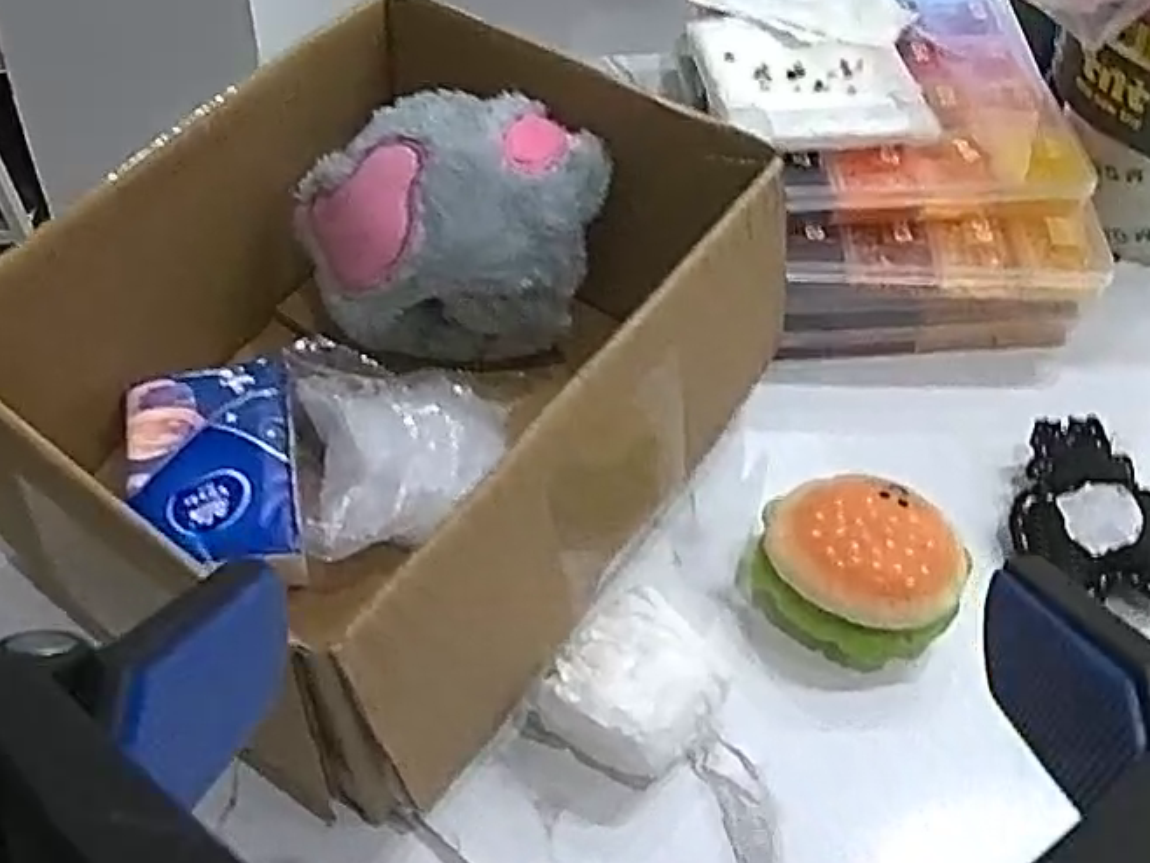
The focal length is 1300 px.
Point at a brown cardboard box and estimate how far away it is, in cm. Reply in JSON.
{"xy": [415, 650], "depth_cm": 27.4}
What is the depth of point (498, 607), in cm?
30.0
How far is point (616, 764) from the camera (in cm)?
32.5
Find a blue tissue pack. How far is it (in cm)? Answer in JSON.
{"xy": [221, 493], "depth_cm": 35.3}
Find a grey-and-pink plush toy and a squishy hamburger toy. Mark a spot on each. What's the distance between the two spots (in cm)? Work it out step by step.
Grey-and-pink plush toy: pixel (444, 226), depth ~ 36.9 cm
Squishy hamburger toy: pixel (852, 565), depth ~ 35.0 cm
Difference in the image plane ~ 14.8 cm
Depth difference = 36.9 - 35.0 = 1.9 cm
Distance = sqrt(difference in the image plane**2 + depth difference**2) = sqrt(14.8**2 + 1.9**2) = 14.9 cm
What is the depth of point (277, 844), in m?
0.31
